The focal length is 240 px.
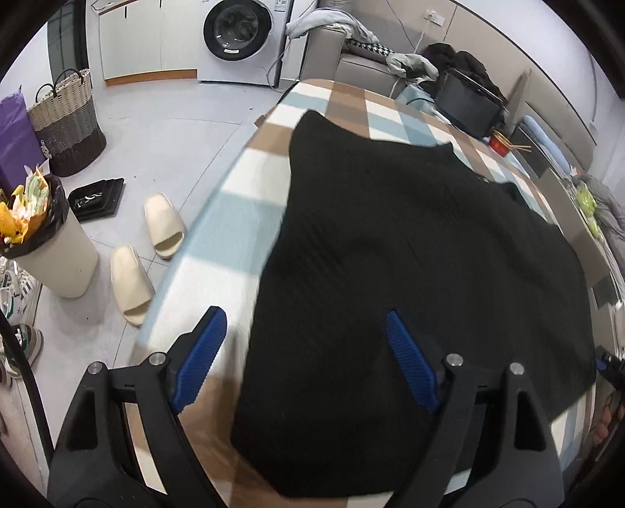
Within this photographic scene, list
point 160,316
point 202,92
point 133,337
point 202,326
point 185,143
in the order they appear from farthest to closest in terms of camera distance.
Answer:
1. point 202,92
2. point 185,143
3. point 133,337
4. point 160,316
5. point 202,326

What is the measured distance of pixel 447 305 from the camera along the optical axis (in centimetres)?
15.9

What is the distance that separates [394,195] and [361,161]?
0.050m

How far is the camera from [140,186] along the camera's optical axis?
0.873m

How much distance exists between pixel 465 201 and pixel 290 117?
244 mm

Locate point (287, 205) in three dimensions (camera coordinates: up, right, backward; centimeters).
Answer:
(3.0, -1.4, -18.1)

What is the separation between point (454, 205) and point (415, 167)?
0.062 meters

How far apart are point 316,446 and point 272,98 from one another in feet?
6.086

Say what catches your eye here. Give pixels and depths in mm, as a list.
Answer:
- black garment (410, 254): 180 mm

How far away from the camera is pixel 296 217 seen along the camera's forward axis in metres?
0.171

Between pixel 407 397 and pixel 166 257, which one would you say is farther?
pixel 166 257

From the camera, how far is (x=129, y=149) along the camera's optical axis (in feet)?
3.298

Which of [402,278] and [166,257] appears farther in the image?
[166,257]

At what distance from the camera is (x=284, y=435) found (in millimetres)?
95

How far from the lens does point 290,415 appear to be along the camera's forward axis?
102mm

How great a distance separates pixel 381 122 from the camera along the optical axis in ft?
1.100

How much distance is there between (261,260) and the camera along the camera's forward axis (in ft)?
0.519

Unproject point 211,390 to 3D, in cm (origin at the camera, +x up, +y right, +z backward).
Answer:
(-8.0, -5.2, -10.6)
